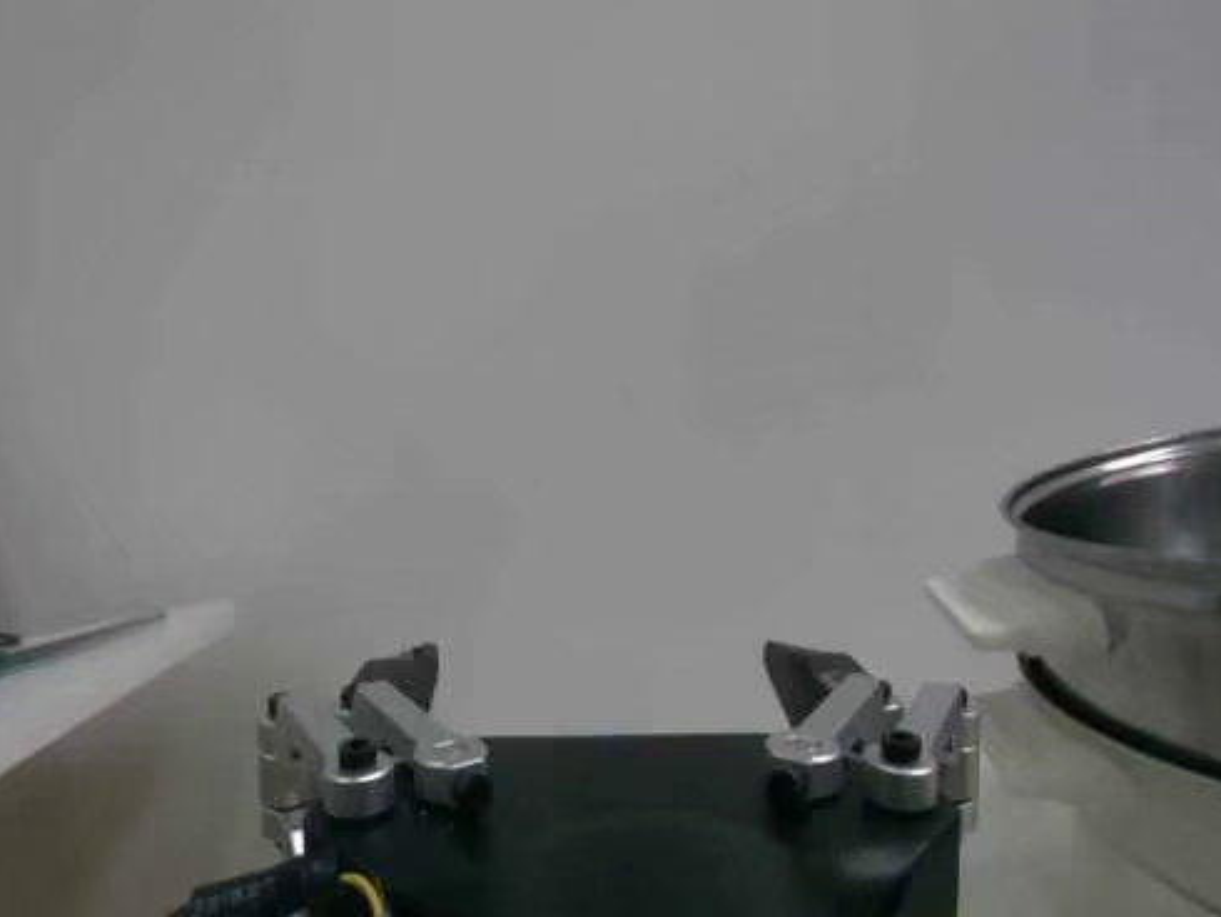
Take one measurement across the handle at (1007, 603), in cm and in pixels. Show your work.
True span ≈ 6.9 cm
Edge pixels: (929, 596), (1100, 612)
Apparent span = √((1100 − 929)² + (612 − 596)²) = 172 px
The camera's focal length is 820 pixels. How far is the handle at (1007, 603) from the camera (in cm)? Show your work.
Distance = focal length × true span ÷ apparent span = 820 × 6.9 ÷ 172 = 32.9 cm
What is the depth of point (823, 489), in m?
0.630
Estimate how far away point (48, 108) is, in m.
0.660
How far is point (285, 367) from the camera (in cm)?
65.9
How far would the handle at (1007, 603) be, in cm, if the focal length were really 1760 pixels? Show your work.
Distance = focal length × true span ÷ apparent span = 1760 × 6.9 ÷ 172 = 70.6 cm
